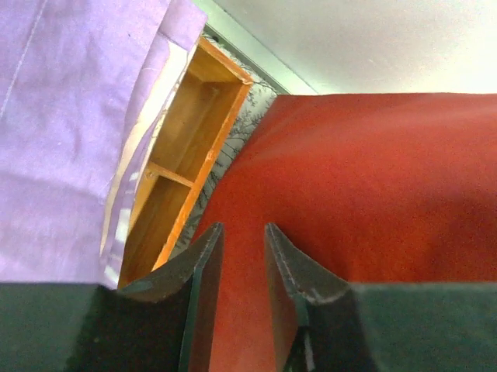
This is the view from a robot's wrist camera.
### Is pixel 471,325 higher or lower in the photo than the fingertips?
lower

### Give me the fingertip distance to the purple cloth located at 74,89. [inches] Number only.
4.0

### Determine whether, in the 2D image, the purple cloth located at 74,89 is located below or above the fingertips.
above

